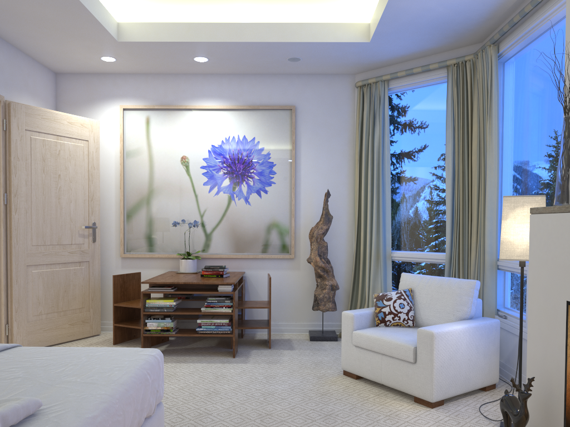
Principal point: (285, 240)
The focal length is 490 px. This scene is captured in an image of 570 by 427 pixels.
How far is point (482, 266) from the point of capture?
373 cm

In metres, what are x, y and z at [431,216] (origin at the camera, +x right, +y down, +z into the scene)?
(1.27, -0.21, 4.29)

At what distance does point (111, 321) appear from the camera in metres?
4.81

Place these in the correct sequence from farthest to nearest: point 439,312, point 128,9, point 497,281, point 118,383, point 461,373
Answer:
point 128,9 → point 497,281 → point 439,312 → point 461,373 → point 118,383

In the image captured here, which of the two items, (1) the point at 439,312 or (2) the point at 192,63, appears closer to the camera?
(1) the point at 439,312

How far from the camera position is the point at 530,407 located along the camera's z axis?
6.84ft

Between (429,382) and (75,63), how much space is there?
3971 mm

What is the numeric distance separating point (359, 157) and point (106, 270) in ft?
8.74

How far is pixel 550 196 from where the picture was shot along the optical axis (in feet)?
9.86

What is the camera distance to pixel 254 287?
4.79 m

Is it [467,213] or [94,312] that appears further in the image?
[94,312]

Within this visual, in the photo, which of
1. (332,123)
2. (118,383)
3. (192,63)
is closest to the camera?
(118,383)

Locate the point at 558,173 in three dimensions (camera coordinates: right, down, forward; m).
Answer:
(1.06, -0.26, 1.90)

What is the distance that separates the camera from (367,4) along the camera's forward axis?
153 inches

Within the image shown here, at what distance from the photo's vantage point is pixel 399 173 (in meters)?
4.49

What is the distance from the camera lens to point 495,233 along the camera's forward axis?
11.7 ft

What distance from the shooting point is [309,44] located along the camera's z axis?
3.95 meters

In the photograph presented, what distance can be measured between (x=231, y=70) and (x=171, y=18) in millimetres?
790

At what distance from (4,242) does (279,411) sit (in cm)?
263

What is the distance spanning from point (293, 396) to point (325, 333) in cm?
158

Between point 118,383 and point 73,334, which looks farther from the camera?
point 73,334

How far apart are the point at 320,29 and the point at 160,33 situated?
49.9 inches

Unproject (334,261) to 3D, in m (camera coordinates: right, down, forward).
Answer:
(0.48, 0.21, 4.78)
